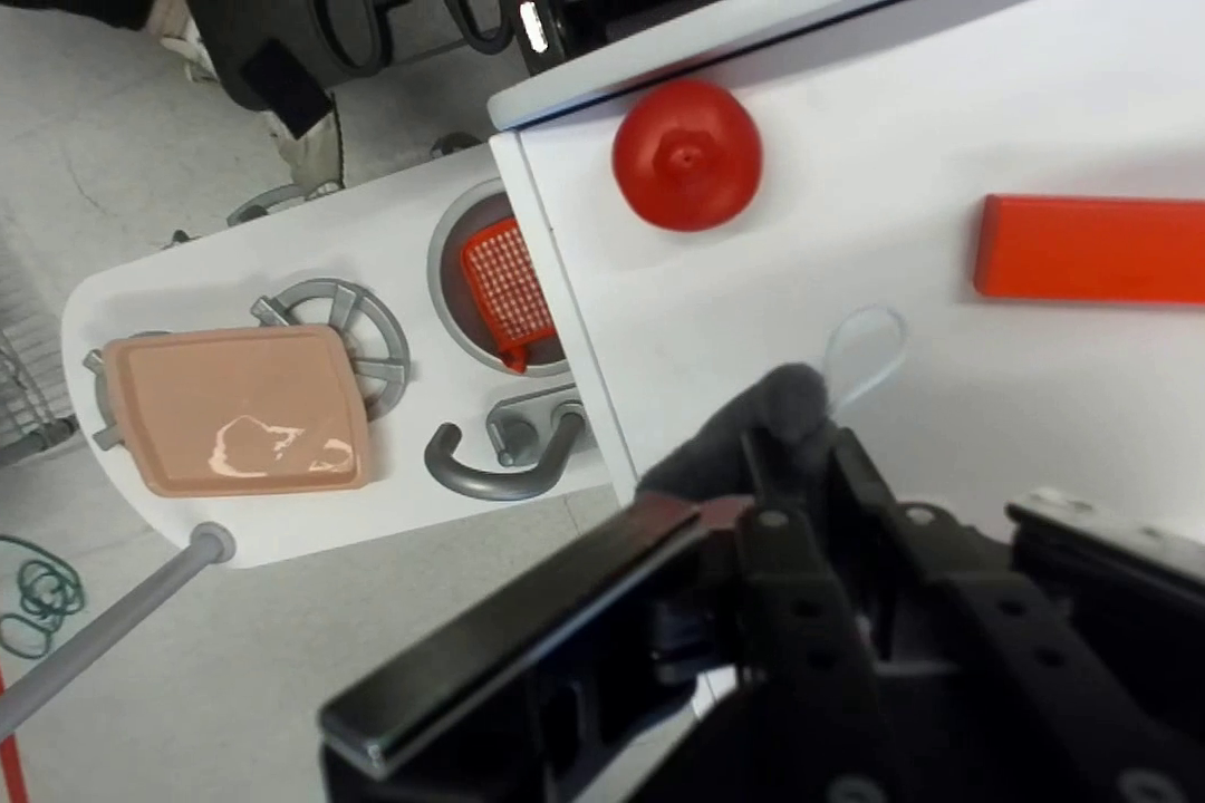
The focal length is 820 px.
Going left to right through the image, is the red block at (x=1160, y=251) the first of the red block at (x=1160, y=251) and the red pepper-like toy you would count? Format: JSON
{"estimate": "no"}

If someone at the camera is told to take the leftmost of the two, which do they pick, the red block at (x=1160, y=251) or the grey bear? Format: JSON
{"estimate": "the grey bear"}

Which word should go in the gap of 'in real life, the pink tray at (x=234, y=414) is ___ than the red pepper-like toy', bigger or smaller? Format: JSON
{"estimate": "bigger"}

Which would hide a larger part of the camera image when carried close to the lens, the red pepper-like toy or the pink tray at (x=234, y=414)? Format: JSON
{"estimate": "the pink tray"}

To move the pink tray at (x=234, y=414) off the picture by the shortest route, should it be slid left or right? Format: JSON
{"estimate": "left"}

